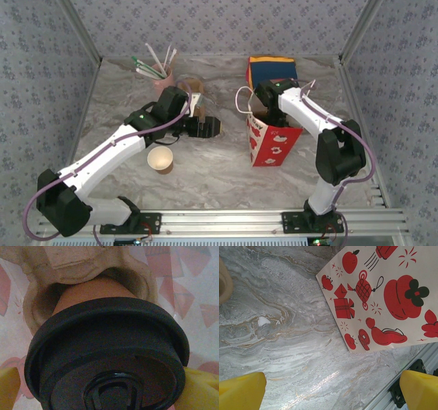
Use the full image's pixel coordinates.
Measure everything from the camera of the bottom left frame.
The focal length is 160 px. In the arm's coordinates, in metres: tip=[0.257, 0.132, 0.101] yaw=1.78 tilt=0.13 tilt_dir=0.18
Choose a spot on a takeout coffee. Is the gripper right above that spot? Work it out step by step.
Takeout coffee: at (107, 346)
Where the gripper would land: (93, 373)
Error right in the image ≈ 0.006 m
Error up in the image ≈ 0.036 m
Image right, in the arm's axes = (cos(yaw), sin(yaw)) = (cos(1.78), sin(1.78)) = (-0.208, 0.978)
Image up, in the arm's axes = (-sin(yaw), cos(yaw)) = (-0.978, -0.208)
Move = error right · image right + error up · image up = 0.006 · (-0.208, 0.978) + 0.036 · (-0.978, -0.208) = (-0.036, -0.002) m
Target = tip + move = (0.257, 0.132) + (-0.036, -0.002) = (0.221, 0.130) m
Length of the move = √((-0.036)² + (-0.002)²) = 0.036 m
Lined up (within 0.02 m)? 0.036 ≥ 0.02, so no
